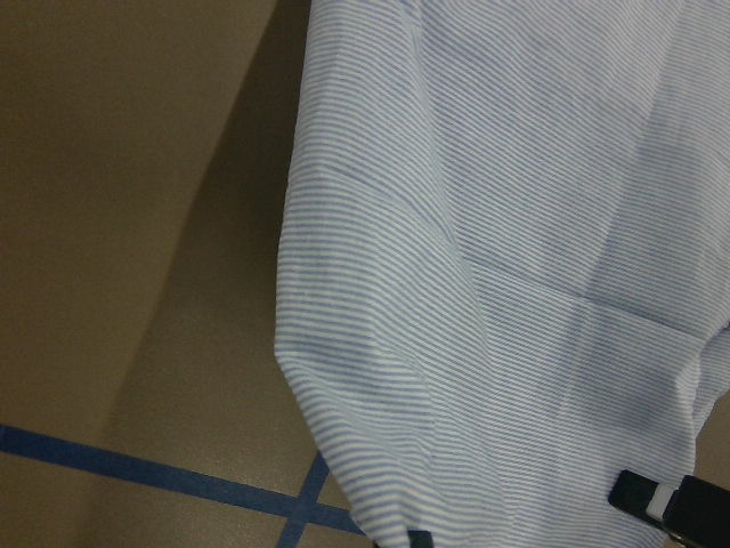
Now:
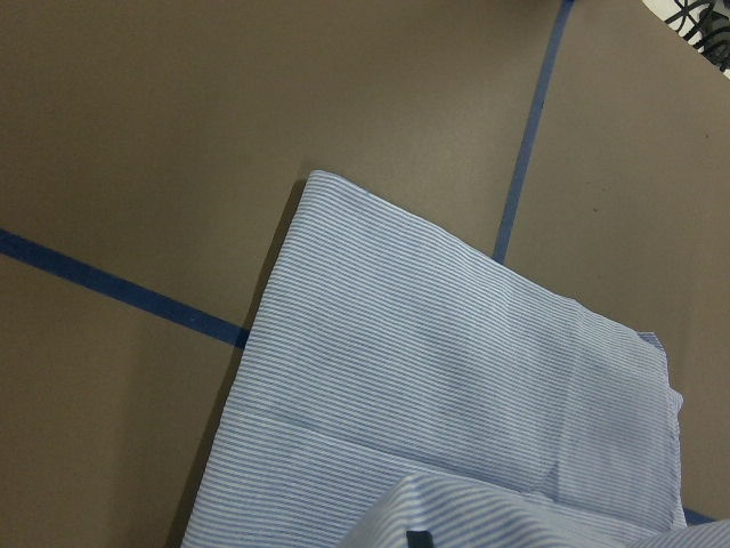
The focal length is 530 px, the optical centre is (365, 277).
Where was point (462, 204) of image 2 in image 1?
out of view
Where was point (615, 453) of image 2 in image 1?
out of view
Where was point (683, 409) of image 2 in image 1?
out of view
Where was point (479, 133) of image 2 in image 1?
out of view
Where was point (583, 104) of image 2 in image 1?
out of view
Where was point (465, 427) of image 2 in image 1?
out of view
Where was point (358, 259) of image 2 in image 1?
out of view
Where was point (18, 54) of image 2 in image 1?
out of view
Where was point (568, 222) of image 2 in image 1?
out of view
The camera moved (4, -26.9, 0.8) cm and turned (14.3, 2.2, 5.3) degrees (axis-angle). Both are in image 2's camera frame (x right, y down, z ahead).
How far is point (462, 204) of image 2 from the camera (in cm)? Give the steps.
In image 1: out of view, so can't triangulate
Estimated depth: about 34.3 cm
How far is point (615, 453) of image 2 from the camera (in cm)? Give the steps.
In image 1: out of view, so can't triangulate
Estimated depth: about 35.0 cm
